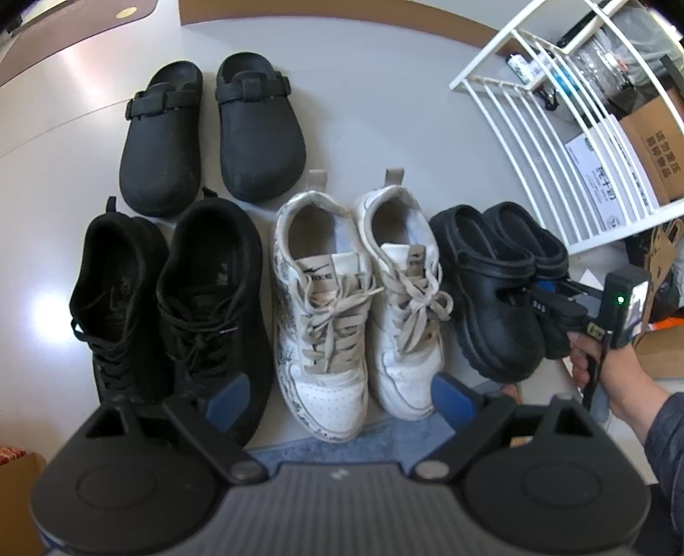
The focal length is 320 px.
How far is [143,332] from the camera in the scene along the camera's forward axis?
0.833 ft

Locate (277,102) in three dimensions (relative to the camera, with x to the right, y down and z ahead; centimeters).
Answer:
(-8.2, -25.9, 34.6)

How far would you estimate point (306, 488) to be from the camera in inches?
2.11

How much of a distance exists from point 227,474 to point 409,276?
29.6cm

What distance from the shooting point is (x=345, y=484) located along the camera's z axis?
0.180 feet

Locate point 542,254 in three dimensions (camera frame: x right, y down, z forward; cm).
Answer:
(29.4, -6.9, 38.7)

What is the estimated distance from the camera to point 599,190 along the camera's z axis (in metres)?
0.580

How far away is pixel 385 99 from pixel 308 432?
0.541m

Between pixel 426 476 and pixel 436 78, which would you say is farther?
pixel 436 78

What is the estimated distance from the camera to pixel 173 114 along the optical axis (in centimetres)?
29.9

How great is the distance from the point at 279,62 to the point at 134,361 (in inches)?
20.38

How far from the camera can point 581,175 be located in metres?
0.612

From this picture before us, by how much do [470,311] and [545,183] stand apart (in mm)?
439

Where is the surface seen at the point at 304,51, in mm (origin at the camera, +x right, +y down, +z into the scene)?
(-66, -463, 447)

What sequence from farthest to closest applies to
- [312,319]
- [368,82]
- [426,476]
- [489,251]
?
[368,82], [489,251], [312,319], [426,476]

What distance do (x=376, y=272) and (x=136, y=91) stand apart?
1.657 ft

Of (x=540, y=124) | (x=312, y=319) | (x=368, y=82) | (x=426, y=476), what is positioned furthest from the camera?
(x=540, y=124)

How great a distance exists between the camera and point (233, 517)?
4.4 centimetres

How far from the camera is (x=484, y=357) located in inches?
13.77

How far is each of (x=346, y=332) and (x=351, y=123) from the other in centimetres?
34.1

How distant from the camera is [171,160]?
1.012ft

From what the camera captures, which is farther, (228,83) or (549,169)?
(549,169)

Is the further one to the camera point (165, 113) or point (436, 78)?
point (436, 78)
